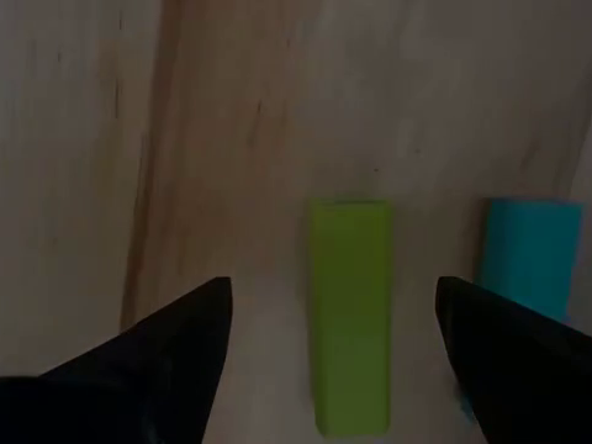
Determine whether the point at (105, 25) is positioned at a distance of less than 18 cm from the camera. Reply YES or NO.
YES
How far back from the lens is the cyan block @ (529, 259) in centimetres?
The camera is separated from the cyan block @ (529, 259) by 12.1 cm.
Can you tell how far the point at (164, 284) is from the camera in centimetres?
The point at (164, 284) sits 13.0 cm from the camera.
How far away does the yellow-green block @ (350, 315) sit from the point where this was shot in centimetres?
The scene depth at the yellow-green block @ (350, 315) is 12.2 cm.
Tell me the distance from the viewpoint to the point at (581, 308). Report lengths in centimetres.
The point at (581, 308) is at a depth of 14.4 cm.
